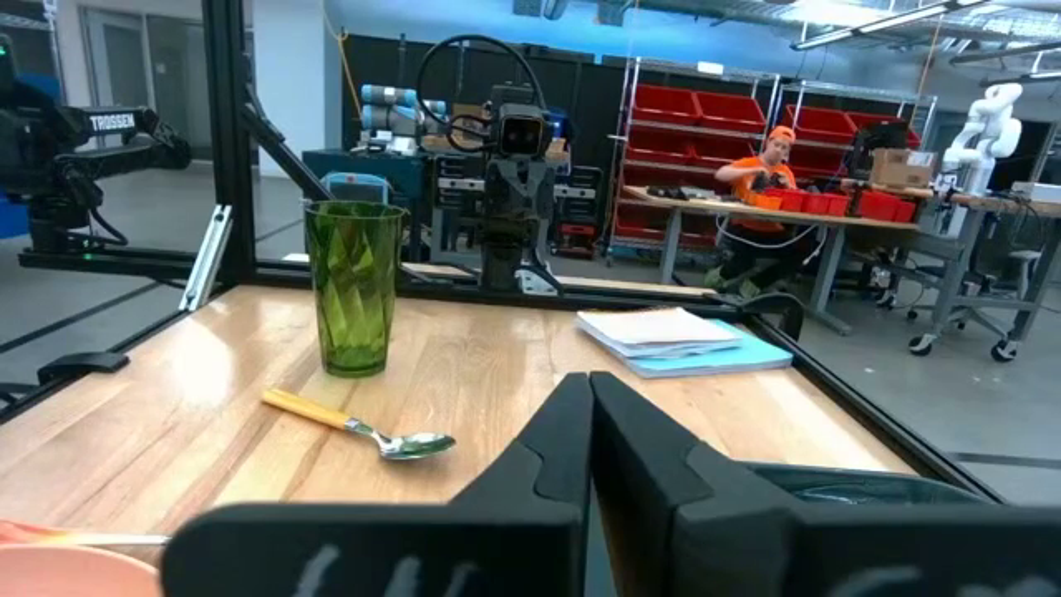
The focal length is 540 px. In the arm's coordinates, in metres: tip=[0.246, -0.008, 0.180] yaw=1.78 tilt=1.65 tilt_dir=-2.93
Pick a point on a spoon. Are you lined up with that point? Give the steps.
Spoon: pixel (415, 446)
Going straight down, the gripper lands: below the image
Gap right in the image ≈ -0.081 m
Gap up in the image ≈ 0.246 m
Image right, in the arm's axes = (cos(yaw), sin(yaw)) = (cos(1.78), sin(1.78)) = (-0.208, 0.978)
Image up, in the arm's axes = (-sin(yaw), cos(yaw)) = (-0.978, -0.208)
Move = gap right × image right + gap up × image up = -0.081 × (-0.208, 0.978) + 0.246 × (-0.978, -0.208) = (-0.224, -0.130) m
New position = tip + move = (0.246, -0.008) + (-0.224, -0.130) = (0.022, -0.138) m
Distance to move = √((-0.224)² + (-0.130)²) = 0.259 m
Lined up (within 0.02 m)? 0.259 ≥ 0.02, so no
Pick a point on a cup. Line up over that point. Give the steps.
Cup: pixel (352, 226)
Going straight down, the gripper lands: below the image
Gap right in the image ≈ -0.167 m
Gap up in the image ≈ 0.372 m
Image right, in the arm's axes = (cos(yaw), sin(yaw)) = (cos(1.78), sin(1.78)) = (-0.208, 0.978)
Image up, in the arm's axes = (-sin(yaw), cos(yaw)) = (-0.978, -0.208)
Move = gap right × image right + gap up × image up = -0.167 × (-0.208, 0.978) + 0.372 × (-0.978, -0.208) = (-0.329, -0.241) m
New position = tip + move = (0.246, -0.008) + (-0.329, -0.241) = (-0.083, -0.249) m
Distance to move = √((-0.329)² + (-0.241)²) = 0.408 m
Lined up to begin with (within 0.02 m)? 0.408 ≥ 0.02, so no
